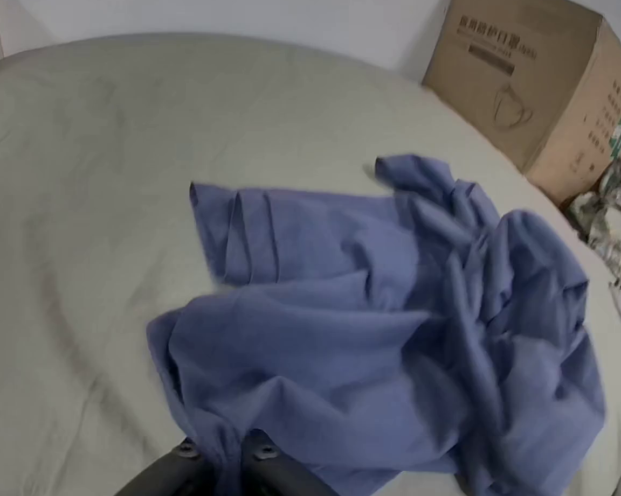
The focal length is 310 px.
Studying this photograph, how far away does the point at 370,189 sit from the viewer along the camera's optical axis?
0.960ft

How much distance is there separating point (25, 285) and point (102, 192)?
94 mm

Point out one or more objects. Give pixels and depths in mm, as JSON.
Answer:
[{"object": "shirt", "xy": [381, 361], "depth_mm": 160}]

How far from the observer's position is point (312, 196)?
0.248 metres

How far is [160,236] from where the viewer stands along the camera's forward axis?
178 millimetres

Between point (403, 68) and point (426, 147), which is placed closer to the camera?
point (426, 147)

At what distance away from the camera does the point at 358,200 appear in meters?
0.264

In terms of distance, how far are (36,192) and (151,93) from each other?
228 mm

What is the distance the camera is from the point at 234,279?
17.1cm

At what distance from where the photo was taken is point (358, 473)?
0.401ft

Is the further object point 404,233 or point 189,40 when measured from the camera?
point 189,40

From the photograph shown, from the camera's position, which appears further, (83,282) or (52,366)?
(83,282)

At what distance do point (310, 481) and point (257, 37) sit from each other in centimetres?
109.3

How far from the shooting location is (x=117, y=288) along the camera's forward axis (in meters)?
0.143

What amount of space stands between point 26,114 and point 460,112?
1.050 meters

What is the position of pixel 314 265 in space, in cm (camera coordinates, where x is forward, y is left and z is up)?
(18.9, -0.2, -1.1)

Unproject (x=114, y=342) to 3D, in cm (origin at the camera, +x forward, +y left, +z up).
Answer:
(12.3, 9.6, -4.5)

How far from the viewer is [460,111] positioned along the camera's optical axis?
0.858 metres
